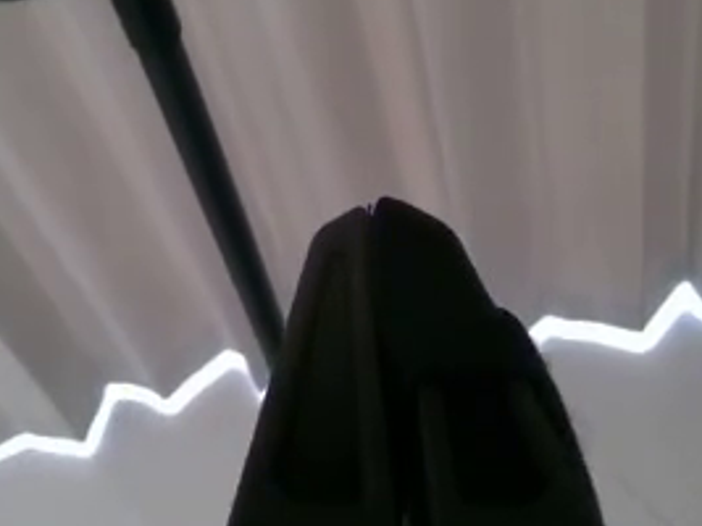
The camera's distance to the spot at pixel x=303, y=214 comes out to 1.24 m.
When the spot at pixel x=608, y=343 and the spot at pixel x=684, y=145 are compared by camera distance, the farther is the spot at pixel x=608, y=343.
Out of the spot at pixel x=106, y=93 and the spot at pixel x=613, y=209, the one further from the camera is the spot at pixel x=613, y=209.
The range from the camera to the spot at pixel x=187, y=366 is 1.47 m.
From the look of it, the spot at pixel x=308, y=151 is 1.15 m from the camera.
